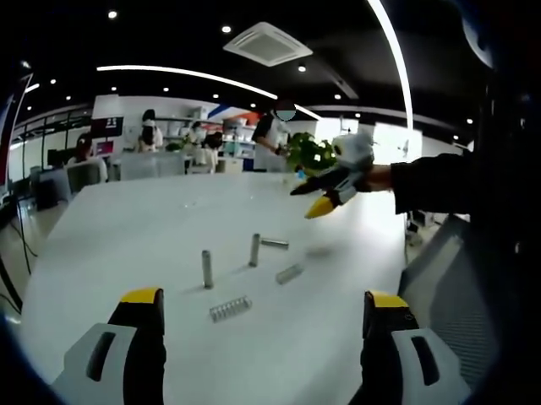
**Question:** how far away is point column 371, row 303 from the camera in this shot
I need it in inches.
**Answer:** Around 3.2 inches.

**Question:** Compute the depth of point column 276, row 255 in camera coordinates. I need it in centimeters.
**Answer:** Around 33.4 centimeters.

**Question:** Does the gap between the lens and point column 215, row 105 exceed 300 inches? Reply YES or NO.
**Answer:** NO.

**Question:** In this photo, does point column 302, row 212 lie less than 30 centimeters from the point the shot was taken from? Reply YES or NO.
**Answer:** NO.

